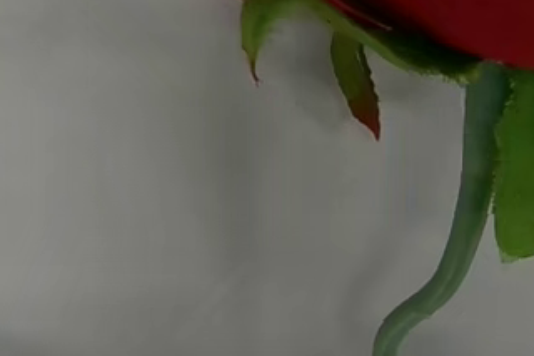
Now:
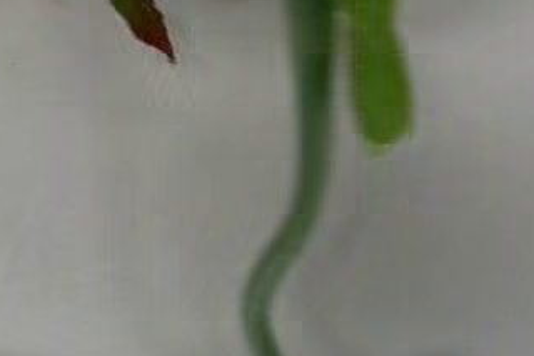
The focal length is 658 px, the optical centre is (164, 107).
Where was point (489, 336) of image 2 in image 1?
out of view
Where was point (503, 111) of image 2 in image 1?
out of view
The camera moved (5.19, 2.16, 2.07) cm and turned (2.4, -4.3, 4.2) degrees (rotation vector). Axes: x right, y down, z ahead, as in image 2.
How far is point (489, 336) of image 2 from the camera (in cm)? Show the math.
Match in image 1: out of view, so can't triangulate
Estimated depth ~ 13.3 cm
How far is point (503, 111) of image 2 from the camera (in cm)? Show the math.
Match in image 1: out of view, so can't triangulate
Estimated depth ~ 11.6 cm
